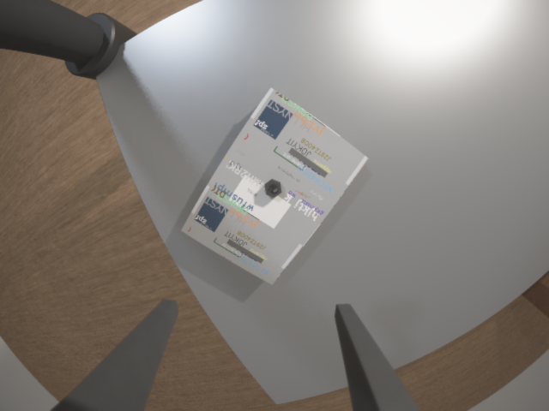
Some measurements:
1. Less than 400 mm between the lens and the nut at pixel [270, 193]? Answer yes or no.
yes
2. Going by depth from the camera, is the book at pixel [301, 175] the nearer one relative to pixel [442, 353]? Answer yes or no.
yes
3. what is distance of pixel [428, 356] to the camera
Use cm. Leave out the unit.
165.4
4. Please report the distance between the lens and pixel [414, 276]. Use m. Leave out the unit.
0.333
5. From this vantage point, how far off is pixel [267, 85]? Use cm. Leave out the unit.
26.0
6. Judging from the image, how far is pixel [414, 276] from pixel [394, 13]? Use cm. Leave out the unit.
36.7
